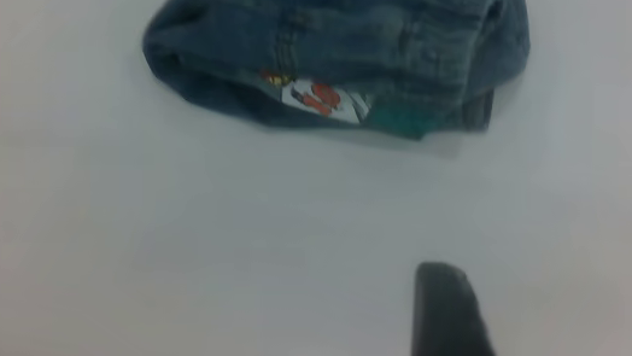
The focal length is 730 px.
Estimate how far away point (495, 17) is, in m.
0.527
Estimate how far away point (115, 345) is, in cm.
43.3
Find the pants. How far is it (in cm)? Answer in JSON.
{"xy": [334, 13], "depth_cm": 48.7}
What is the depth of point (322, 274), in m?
0.461
